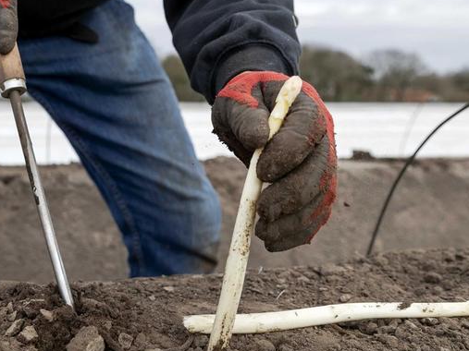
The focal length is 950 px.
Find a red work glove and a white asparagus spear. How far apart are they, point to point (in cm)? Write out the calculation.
Red work glove: pixel (281, 154), depth ≈ 77.5 cm
White asparagus spear: pixel (245, 232), depth ≈ 77.8 cm
Offset in the image plane ≈ 7.0 cm
Depth offset = 77.8 − 77.5 = 0.3 cm
Distance = √(offset in the image plane² + depth offset²) = √(7.0² + 0.3²) = 7.0 cm
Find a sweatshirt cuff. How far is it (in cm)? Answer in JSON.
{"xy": [249, 64], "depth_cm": 90.8}
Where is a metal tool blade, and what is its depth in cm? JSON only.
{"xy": [40, 197], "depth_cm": 92.7}
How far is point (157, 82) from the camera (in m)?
1.287
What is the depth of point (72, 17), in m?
1.229
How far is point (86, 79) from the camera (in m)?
1.242
